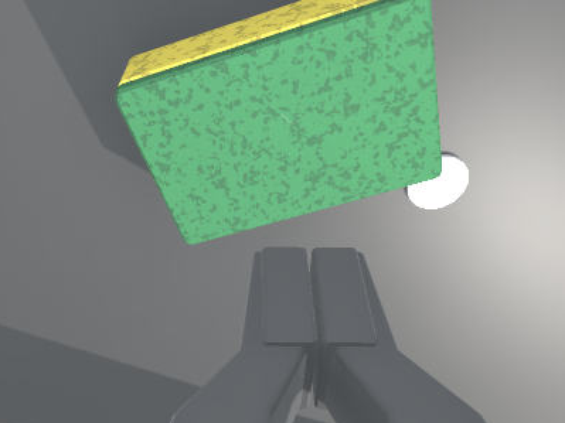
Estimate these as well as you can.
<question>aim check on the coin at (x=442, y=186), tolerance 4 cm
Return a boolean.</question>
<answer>false</answer>
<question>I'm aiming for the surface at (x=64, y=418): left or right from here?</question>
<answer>left</answer>
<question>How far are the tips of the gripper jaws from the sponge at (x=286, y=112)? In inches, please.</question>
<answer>2.5 in</answer>
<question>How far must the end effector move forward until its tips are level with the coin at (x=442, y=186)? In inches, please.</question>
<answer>3.7 in</answer>
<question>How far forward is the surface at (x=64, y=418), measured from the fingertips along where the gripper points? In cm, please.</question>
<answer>8.3 cm</answer>
